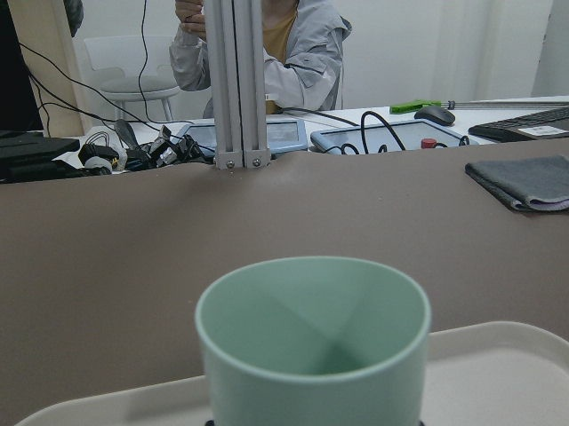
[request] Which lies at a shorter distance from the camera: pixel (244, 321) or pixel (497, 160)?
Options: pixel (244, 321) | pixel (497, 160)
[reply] pixel (244, 321)
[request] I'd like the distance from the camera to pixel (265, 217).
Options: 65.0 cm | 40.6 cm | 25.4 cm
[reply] 40.6 cm
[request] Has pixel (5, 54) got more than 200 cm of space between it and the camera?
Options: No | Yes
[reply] No
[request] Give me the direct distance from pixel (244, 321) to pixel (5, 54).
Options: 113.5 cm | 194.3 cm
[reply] 113.5 cm
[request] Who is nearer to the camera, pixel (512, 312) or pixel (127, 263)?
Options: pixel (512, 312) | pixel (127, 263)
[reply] pixel (512, 312)
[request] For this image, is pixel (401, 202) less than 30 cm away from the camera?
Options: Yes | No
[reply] No
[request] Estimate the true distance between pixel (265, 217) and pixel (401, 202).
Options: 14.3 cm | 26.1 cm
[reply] 14.3 cm
